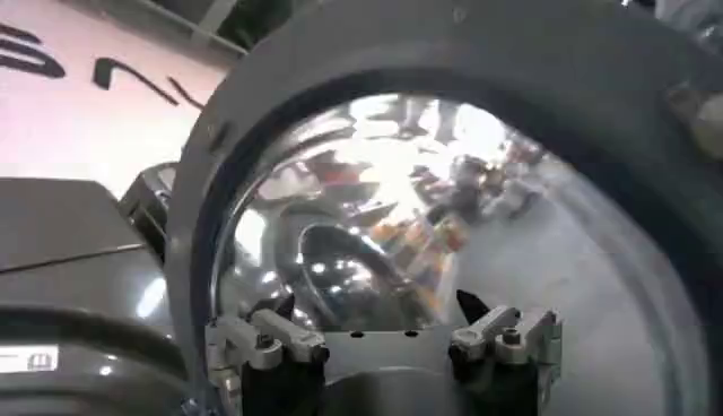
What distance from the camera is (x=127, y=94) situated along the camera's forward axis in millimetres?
2296

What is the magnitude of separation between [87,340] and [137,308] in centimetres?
5.7

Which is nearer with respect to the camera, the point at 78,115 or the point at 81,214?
the point at 81,214

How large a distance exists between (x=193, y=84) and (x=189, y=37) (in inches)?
42.70

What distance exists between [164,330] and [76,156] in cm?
159.3

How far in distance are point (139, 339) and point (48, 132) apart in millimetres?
1667

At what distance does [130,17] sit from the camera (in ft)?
10.383

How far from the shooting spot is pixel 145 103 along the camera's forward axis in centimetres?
238.0

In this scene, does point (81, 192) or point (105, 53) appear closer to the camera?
point (81, 192)

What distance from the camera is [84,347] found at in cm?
39.8

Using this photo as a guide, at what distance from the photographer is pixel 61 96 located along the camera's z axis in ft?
6.012

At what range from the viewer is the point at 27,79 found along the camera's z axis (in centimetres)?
173.9

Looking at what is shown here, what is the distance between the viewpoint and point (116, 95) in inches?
86.61

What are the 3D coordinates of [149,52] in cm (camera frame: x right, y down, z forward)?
(-172.4, -129.6, 299.5)

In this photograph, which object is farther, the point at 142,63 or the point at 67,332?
the point at 142,63

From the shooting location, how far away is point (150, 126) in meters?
2.237

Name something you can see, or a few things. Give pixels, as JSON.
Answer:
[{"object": "door", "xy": [452, 216]}]

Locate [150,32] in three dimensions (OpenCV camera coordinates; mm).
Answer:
(-1892, -1612, 3303)
